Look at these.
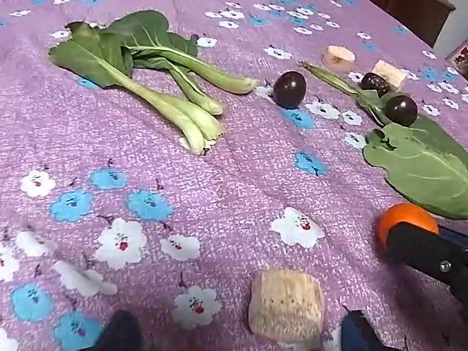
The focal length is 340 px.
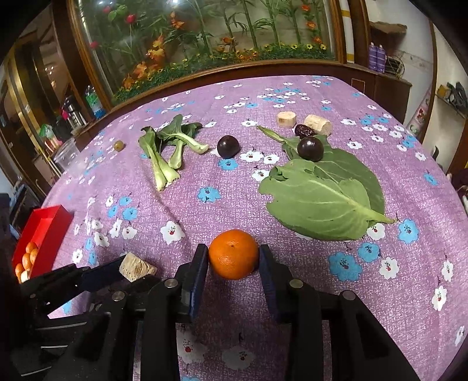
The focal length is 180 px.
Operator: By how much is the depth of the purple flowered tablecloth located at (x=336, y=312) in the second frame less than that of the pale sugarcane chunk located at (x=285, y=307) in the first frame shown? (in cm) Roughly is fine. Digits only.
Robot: 6
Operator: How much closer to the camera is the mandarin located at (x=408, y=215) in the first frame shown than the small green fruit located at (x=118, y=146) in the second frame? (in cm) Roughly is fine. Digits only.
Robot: 16
